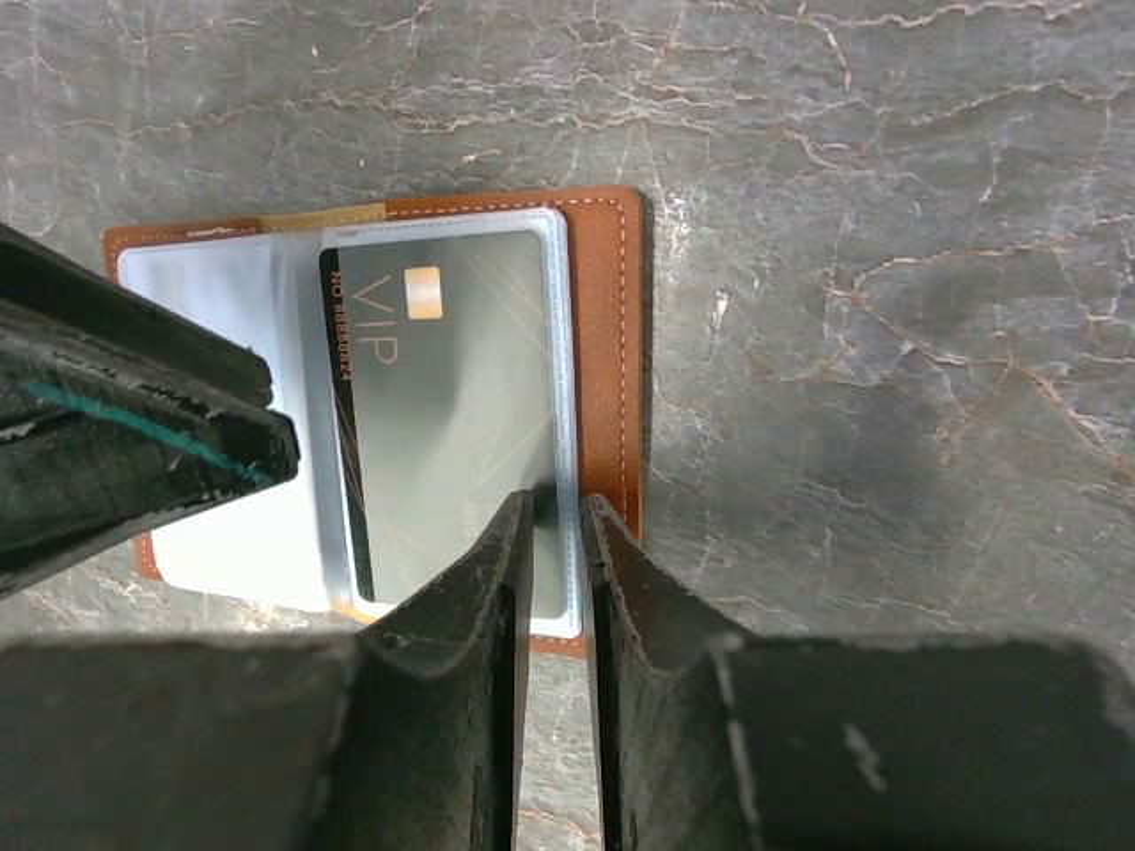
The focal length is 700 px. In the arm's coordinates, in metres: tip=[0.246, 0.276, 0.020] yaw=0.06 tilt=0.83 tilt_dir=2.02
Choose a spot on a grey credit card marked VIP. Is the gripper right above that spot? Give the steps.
Grey credit card marked VIP: at (451, 385)
Going straight down, the gripper lands at: (558, 507)
Gap right in the image ~ -0.024 m
Gap up in the image ~ 0.027 m
Image right, in the arm's axes = (cos(yaw), sin(yaw)) = (cos(0.06), sin(0.06)) = (0.998, 0.060)
Image up, in the arm's axes = (-sin(yaw), cos(yaw)) = (-0.060, 0.998)
Move = gap right * image right + gap up * image up = -0.024 * (0.998, 0.060) + 0.027 * (-0.060, 0.998) = (-0.026, 0.026) m
Goal = tip + move = (0.246, 0.276) + (-0.026, 0.026) = (0.220, 0.302) m
Length of the move = sqrt((-0.026)**2 + 0.026**2) = 0.037 m
Lined up (within 0.02 m)? 0.037 >= 0.02, so no
